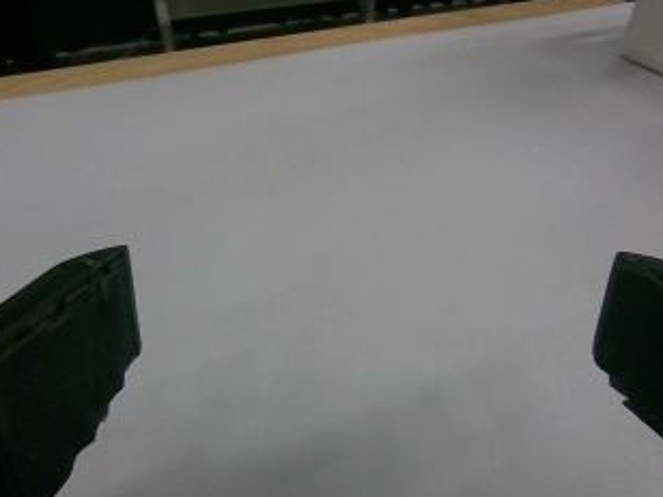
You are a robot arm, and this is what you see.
<question>Given the bare white table @ x=351, y=186 and the surface at x=300, y=13, return the one farther from the camera. Answer in a sentence.</question>
<answer>Between the bare white table @ x=351, y=186 and the surface at x=300, y=13, the one lying at greater depth is the surface at x=300, y=13.</answer>
<question>Distance of the surface at x=175, y=207 from camera < 10 cm? (Y/N)</question>
<answer>N.</answer>
<question>how much farther is the surface at x=459, y=16 compared to the surface at x=237, y=293
Measure in cm. Roughly is fine. Answer in a sentence.</question>
<answer>The surface at x=459, y=16 is farther from the camera than the surface at x=237, y=293 by 34 cm.</answer>
<question>Estimate the true distance between the surface at x=459, y=16 and the surface at x=270, y=196. Measure in cm. Roughly is fine. Answer in a sentence.</question>
<answer>The real-world distance between the surface at x=459, y=16 and the surface at x=270, y=196 is approximately 41 cm.</answer>
<question>whether the surface at x=567, y=472 is farther from the viewer than the surface at x=270, y=196
(Y/N)</question>
<answer>N.</answer>
